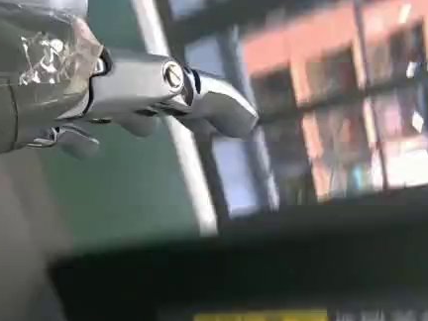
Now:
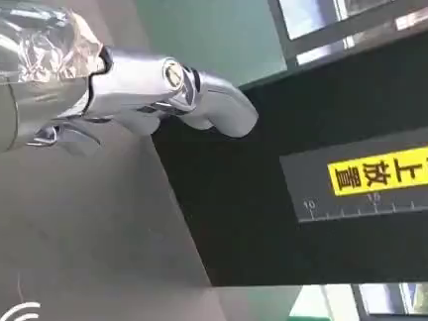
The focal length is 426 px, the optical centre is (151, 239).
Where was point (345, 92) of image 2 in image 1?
[198, 278]
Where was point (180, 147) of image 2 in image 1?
[72, 293]
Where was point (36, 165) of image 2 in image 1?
out of view
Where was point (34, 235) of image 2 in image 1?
out of view
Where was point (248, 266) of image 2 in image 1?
out of view
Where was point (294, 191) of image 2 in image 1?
out of view
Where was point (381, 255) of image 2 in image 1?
out of view
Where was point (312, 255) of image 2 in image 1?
out of view
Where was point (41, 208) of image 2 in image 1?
out of view
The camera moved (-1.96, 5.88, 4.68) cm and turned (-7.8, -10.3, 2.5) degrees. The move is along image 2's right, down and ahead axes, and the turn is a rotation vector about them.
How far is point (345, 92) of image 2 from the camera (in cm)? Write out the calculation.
Same point in image 1: (198, 278)
Lens distortion: small
With the camera's turn undone = (198, 278) rotated by (7.8, 10.3, -2.5) degrees = (278, 216)
Shift in y = 216 - 92 = 124 px
Pixels from centre = 216 - 239 = -23 px
Depth = (focal length * move down - pixels from centre * move ahead) / shift = (426 * 5.88 - (-23) * 4.68) / 124 = (2504.88 - (-107.64)) / 124 = 2612.52 / 124 = 21.1 cm
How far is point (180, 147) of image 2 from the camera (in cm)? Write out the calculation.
Same point in image 1: (72, 293)
Lens distortion: small
With the camera's turn undone = (72, 293) rotated by (7.8, 10.3, -2.5) degrees = (151, 236)
Shift in y = 236 - 147 = 89 px
Pixels from centre = 236 - 239 = -3 px
Depth = (focal length * move down - pixels from centre * move ahead) / shift = (426 * 5.88 - (-3) * 4.68) / 89 = (2504.88 - (-14.04)) / 89 = 2518.92 / 89 = 28.3 cm
